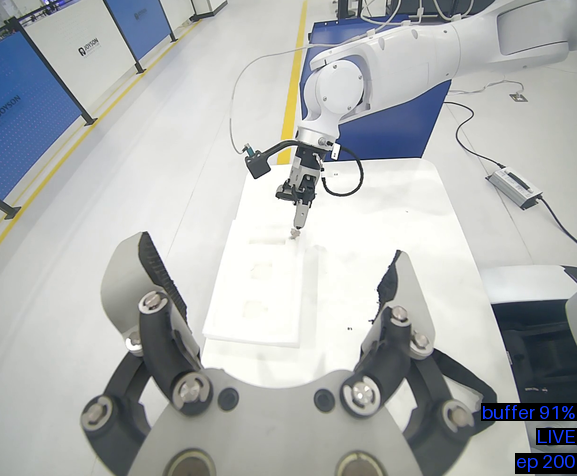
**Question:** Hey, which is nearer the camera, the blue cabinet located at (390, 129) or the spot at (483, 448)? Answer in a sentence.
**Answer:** In the comparison between the blue cabinet located at (390, 129) and the spot at (483, 448), the closer to the camera is the spot at (483, 448).

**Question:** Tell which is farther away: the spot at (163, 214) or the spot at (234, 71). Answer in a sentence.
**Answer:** Comparing the spot at (234, 71) and the spot at (163, 214), the more distant object is the spot at (234, 71).

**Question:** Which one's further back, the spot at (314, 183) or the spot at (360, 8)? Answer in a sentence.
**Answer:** Between the spot at (314, 183) and the spot at (360, 8), the more distant from the lens is the spot at (360, 8).

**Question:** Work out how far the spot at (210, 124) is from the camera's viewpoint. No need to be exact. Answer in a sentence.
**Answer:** Looking through the camera, the spot at (210, 124) is about 2.1 meters away.

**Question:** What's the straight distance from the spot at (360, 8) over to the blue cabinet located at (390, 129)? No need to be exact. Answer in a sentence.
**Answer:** The spot at (360, 8) and the blue cabinet located at (390, 129) are 3.1 meters apart.

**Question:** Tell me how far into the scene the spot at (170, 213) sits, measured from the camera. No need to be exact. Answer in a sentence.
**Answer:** Seen from the camera, the spot at (170, 213) lies at a depth of 1.6 meters.

